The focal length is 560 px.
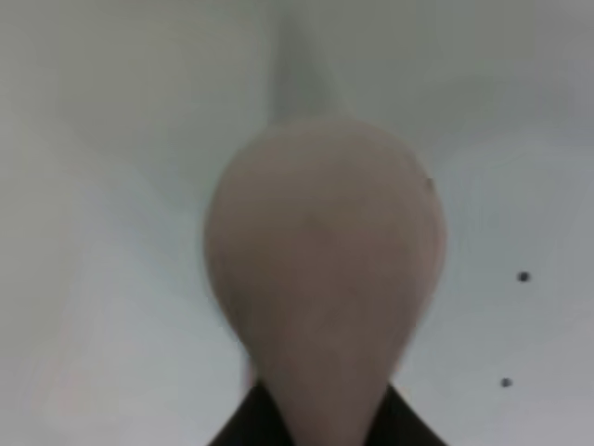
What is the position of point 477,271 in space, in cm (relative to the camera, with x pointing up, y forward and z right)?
(-1.3, 15.9, 5.1)

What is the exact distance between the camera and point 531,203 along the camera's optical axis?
15.3 centimetres

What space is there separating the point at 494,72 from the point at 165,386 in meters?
0.134

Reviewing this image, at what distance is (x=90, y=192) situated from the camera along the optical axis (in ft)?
0.547

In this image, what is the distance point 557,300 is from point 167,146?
118 millimetres

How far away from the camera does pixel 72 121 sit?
0.532ft

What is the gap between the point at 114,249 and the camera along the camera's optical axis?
0.170 metres

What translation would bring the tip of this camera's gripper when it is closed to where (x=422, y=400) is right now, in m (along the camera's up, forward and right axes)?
(-0.022, 0.050, 0.034)

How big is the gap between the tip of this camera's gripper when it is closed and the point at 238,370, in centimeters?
6.0

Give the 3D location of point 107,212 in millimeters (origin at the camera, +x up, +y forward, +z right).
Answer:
(4, 168, -56)

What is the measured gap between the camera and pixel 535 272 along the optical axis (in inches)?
6.18

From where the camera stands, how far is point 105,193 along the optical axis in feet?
0.546

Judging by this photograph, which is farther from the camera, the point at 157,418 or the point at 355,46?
the point at 157,418

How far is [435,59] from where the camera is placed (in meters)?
0.147

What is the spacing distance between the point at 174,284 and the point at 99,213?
0.031 metres

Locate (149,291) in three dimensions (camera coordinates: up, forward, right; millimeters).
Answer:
(-20, 172, -45)

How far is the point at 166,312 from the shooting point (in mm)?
173

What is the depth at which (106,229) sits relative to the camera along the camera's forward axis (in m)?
0.169

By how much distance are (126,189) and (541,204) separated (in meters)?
0.117

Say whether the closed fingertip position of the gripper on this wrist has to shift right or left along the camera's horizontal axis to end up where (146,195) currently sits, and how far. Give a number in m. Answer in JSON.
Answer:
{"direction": "left", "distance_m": 0.048}

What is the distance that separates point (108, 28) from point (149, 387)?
4.28 inches

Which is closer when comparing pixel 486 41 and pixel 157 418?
pixel 486 41

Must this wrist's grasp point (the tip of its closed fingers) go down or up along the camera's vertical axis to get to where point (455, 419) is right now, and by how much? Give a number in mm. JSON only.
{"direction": "down", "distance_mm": 27}

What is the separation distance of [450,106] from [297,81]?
0.041 m
